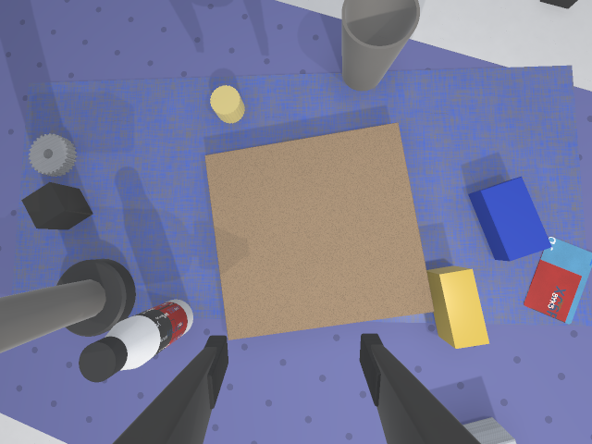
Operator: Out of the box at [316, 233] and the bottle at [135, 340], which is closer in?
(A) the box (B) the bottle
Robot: B
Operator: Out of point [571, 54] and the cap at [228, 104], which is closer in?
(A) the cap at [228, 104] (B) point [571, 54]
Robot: A
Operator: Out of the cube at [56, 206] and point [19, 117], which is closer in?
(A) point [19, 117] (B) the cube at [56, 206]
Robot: B
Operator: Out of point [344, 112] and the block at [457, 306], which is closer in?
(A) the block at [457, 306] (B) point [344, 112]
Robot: A
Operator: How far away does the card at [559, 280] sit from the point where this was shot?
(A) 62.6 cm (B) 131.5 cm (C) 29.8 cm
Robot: C
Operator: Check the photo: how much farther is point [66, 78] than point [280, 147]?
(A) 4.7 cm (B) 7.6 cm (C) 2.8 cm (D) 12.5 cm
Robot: A
